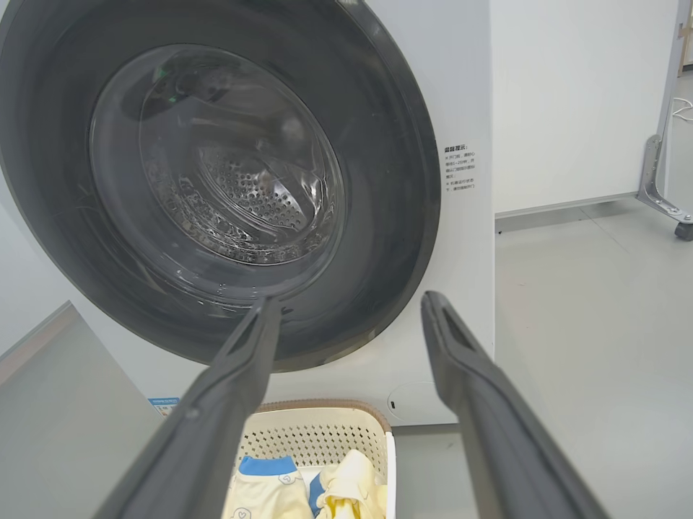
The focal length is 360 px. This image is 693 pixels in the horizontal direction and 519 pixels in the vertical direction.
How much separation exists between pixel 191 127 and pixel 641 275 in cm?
101.9

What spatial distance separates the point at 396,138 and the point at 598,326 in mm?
696

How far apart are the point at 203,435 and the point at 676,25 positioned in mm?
1311

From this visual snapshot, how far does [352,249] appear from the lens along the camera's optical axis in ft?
1.36

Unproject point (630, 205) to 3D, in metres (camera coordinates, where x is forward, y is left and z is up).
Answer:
(1.153, -0.937, 0.181)

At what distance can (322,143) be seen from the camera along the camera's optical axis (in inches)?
15.30

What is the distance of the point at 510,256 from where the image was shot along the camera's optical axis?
1040mm

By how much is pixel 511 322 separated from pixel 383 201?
597 millimetres

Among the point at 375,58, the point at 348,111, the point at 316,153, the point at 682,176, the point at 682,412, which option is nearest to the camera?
the point at 375,58

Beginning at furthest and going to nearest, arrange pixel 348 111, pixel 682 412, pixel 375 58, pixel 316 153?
1. pixel 682 412
2. pixel 316 153
3. pixel 348 111
4. pixel 375 58

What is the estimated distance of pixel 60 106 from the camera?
1.233 ft

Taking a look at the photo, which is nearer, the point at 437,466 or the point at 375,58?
the point at 375,58

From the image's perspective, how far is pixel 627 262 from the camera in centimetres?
90.4

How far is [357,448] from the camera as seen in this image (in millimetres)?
560

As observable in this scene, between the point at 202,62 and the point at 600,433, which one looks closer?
the point at 202,62

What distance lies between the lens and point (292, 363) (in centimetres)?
48.2

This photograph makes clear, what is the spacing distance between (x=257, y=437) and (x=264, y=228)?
0.35 metres

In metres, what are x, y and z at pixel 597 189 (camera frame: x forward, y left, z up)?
(1.058, -0.752, 0.212)

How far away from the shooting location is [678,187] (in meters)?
1.19

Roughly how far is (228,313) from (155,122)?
0.819 ft

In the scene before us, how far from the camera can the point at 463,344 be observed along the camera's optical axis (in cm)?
9.0

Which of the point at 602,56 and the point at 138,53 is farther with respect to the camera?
the point at 602,56

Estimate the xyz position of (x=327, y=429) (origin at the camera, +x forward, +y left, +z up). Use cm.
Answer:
(55.5, 3.2, -27.6)
